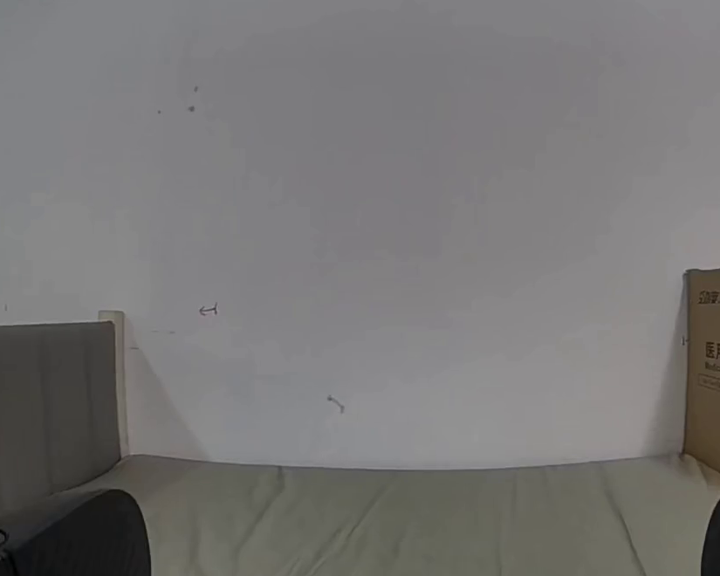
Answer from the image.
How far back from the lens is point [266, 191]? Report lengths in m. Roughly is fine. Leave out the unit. 1.2
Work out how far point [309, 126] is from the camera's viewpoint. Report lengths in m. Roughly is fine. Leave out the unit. 1.2
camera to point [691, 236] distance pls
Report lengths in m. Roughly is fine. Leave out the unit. 1.1
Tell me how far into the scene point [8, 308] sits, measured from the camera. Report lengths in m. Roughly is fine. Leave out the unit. 1.3
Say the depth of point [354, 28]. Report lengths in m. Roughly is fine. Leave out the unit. 1.2
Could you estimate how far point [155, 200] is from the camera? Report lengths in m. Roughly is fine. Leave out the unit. 1.3
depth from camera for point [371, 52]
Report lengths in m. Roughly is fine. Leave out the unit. 1.2
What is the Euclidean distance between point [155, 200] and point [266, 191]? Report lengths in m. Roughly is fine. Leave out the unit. 0.3
